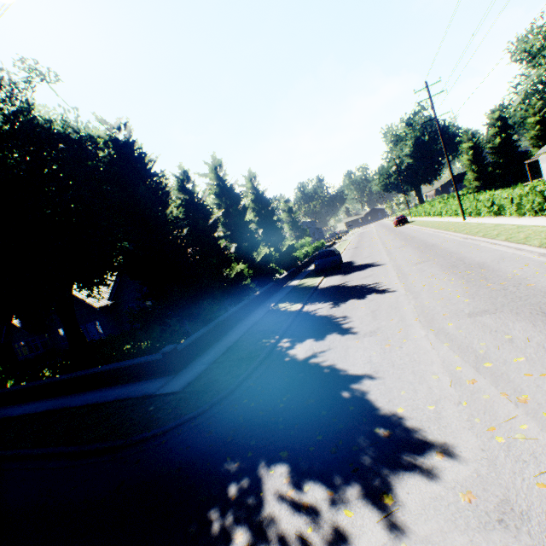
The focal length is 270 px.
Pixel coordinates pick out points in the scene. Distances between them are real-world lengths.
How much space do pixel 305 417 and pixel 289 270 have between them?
63.9 ft

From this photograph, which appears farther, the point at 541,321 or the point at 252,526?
the point at 541,321

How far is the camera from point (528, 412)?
3.47 m

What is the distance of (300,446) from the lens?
4.21 m

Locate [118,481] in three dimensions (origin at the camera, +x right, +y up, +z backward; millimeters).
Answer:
(-2761, -3719, -4867)

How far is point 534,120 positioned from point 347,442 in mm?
65845

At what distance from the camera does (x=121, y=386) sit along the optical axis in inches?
394

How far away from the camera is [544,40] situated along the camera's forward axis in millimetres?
51344

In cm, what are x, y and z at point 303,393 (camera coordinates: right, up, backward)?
(62, -249, -563)

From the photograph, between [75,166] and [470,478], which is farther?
[75,166]

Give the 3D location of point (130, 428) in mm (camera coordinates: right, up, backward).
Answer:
(-3415, -3720, -6523)

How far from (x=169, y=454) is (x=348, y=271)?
15448mm

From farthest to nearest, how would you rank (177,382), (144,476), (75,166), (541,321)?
(75,166)
(177,382)
(541,321)
(144,476)

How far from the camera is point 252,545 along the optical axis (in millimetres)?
3008

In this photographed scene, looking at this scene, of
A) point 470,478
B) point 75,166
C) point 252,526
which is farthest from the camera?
point 75,166

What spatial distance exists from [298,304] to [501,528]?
10.9m

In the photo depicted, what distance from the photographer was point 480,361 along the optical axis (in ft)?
15.6

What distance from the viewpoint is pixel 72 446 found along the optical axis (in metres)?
6.61

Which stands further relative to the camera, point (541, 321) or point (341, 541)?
point (541, 321)

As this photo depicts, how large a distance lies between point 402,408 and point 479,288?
5.69 meters

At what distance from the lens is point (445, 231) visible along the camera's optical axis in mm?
20688

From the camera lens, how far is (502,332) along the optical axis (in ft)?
17.8

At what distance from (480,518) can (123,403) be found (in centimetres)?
878
